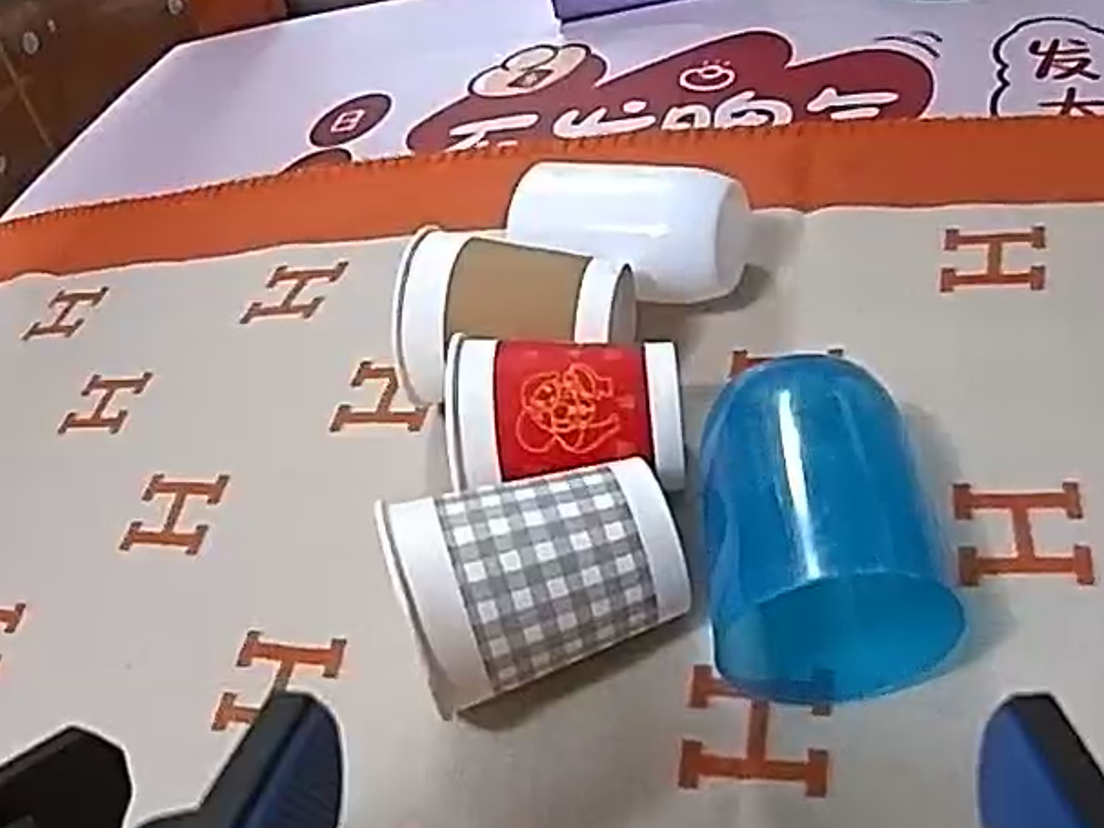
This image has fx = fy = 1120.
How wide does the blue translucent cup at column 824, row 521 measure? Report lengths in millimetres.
It measures about 73 mm.
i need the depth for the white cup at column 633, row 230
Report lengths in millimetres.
Depth: 448 mm.
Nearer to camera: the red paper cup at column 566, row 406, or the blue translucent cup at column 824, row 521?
The blue translucent cup.
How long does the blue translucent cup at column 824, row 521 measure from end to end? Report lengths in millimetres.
112 mm end to end.
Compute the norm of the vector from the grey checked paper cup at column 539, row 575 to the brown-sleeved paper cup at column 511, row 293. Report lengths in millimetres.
About 135 mm, straight-line.
